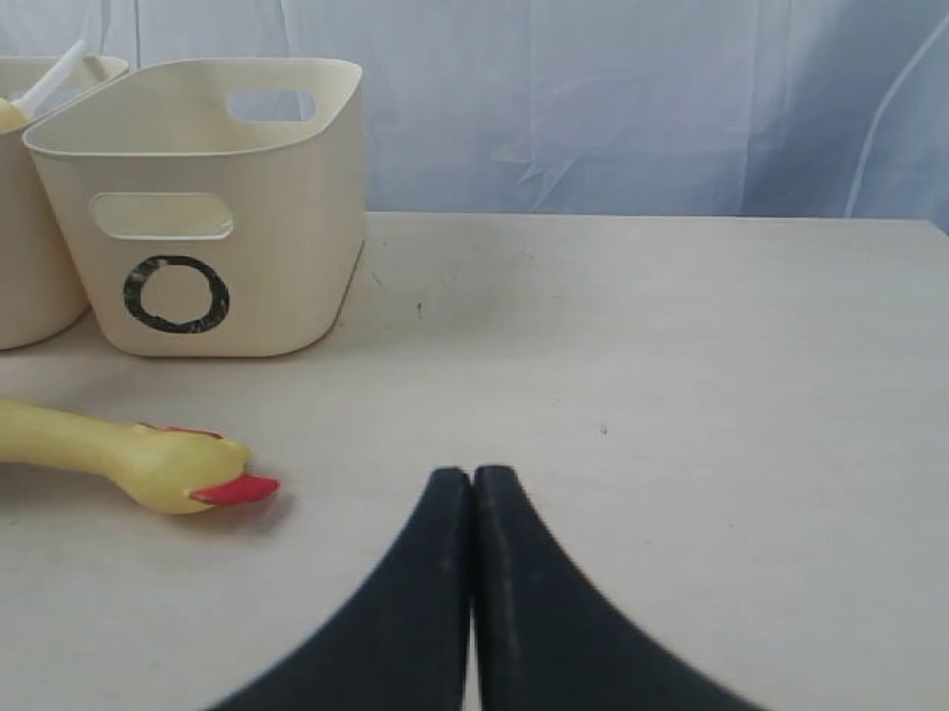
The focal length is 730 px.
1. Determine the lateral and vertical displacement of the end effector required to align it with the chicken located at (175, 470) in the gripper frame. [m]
0.14 meters to the left; 0.12 meters down
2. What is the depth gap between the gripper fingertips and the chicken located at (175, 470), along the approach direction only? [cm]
~20 centimeters
